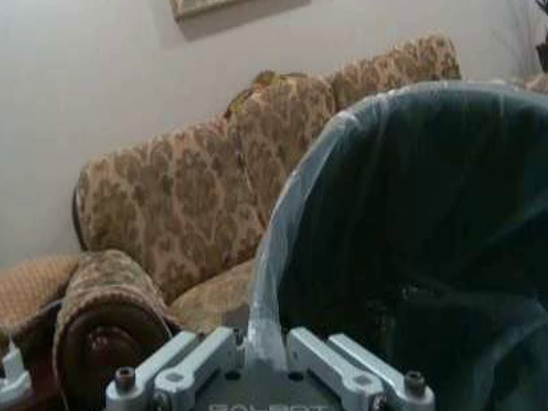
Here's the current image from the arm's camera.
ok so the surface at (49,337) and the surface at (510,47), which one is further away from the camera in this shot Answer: the surface at (510,47)
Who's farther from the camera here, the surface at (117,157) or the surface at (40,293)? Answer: the surface at (117,157)
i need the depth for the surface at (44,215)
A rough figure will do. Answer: 1.9 m
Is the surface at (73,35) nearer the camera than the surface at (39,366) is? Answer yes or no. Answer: no
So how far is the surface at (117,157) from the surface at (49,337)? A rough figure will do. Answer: 0.6 m
